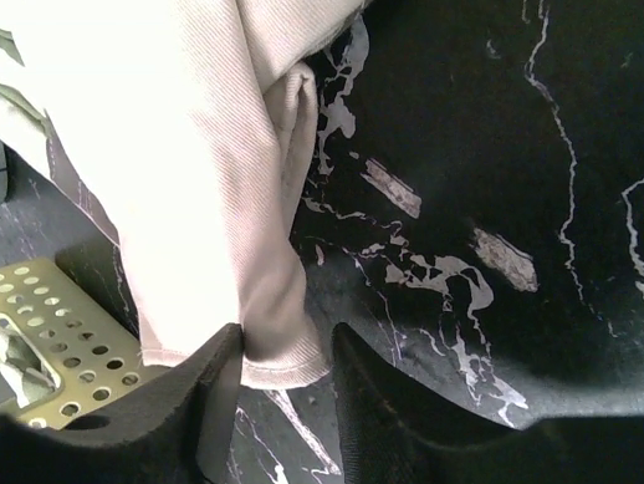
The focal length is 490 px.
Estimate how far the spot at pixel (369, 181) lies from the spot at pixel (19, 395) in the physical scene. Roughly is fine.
0.21 metres
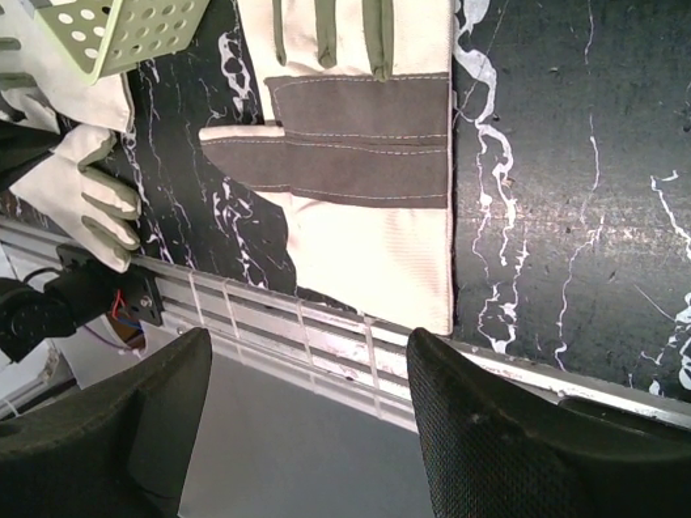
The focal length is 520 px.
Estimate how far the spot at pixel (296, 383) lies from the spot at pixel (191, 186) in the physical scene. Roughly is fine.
0.20 metres
